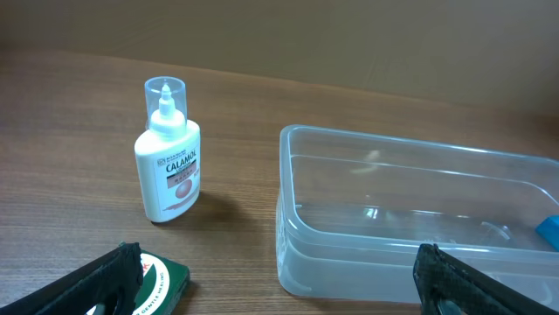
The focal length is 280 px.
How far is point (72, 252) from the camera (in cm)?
24.3
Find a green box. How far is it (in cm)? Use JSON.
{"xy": [162, 284], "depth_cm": 20.9}
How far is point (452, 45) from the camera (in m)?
0.568
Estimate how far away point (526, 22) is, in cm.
54.5
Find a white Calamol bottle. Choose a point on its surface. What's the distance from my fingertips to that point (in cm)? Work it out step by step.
Where the fingertips would meet: pixel (277, 258), depth ≈ 9.5 cm
White Calamol bottle: pixel (169, 162), depth ≈ 23.6 cm
Forward = object depth − fingertip depth = 23.6 − 9.5 = 14.1 cm
Right of the fingertips ≈ -9.1 cm
Down from the fingertips ≈ -3.0 cm
Distance = √(forward² + right² + down²) = √(14.1² + (-9.1)² + (-3.0)²) = 17.0 cm
